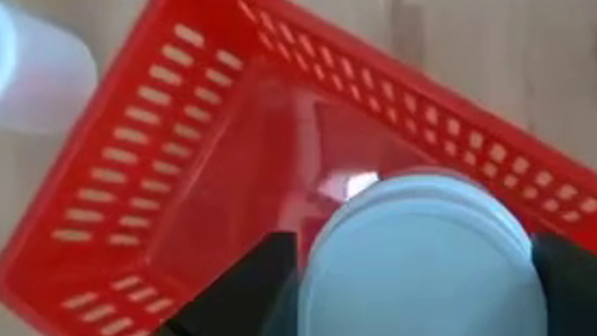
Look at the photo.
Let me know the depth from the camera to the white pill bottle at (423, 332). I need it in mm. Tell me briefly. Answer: It's roughly 94 mm from the lens.
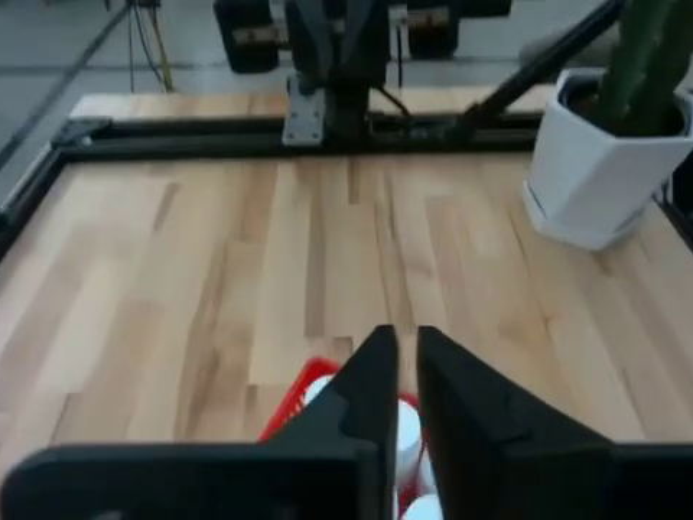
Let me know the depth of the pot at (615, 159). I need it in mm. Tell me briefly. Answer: It's roughly 394 mm from the lens.
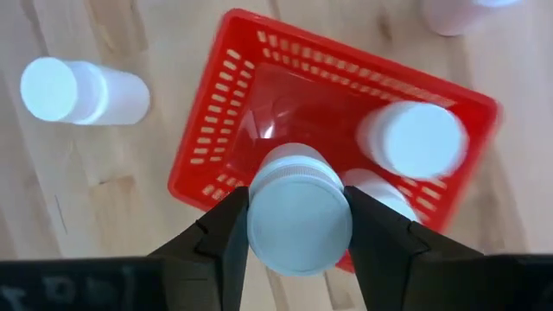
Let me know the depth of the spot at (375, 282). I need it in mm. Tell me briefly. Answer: It's roughly 79 mm from the lens.
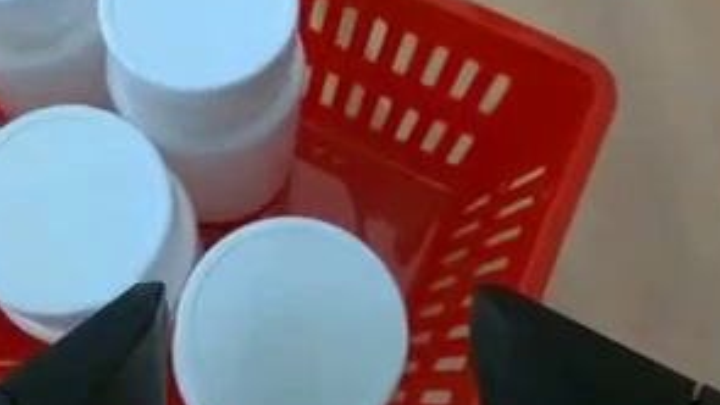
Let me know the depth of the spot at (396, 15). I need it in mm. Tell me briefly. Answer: It's roughly 164 mm from the lens.
